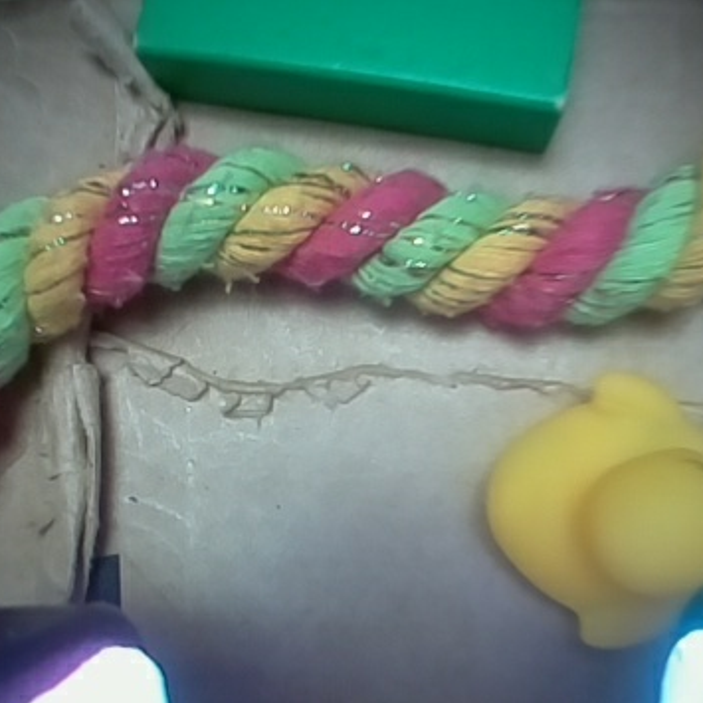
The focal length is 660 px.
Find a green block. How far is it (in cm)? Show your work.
Pixel: (365, 14)
Endpoints: (137, 43), (575, 43)
Apparent span = 575 - 137 = 438 px
Physical span ~ 6.1 cm
Distance = focal length * physical span / apparent span = 660 * 6.1 / 438 = 9.2 cm
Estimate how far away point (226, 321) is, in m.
0.100
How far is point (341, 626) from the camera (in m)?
0.097
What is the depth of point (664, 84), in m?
0.099
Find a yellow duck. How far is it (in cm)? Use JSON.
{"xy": [630, 511], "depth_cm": 7.7}
